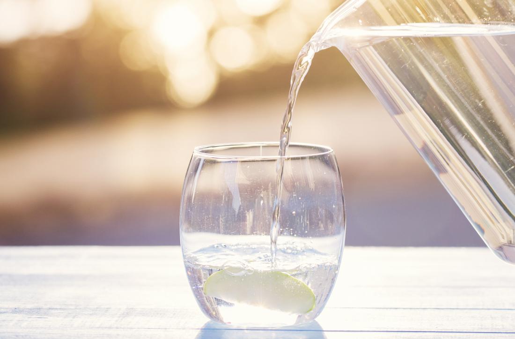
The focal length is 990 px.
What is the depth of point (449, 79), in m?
0.517
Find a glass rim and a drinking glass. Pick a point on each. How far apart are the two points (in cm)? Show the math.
Glass rim: pixel (246, 144), depth ≈ 57.2 cm
Drinking glass: pixel (246, 232), depth ≈ 51.8 cm
Gap in the image plane ≈ 4.7 cm
Depth gap = 57.2 − 51.8 = 5.4 cm
Total distance = √(gap in the image plane² + depth gap²) = √(4.7² + 5.4²) = 7.2 cm
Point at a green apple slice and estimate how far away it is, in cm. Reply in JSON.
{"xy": [261, 290], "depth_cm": 51.4}
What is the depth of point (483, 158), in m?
0.516
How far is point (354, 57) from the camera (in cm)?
53.6
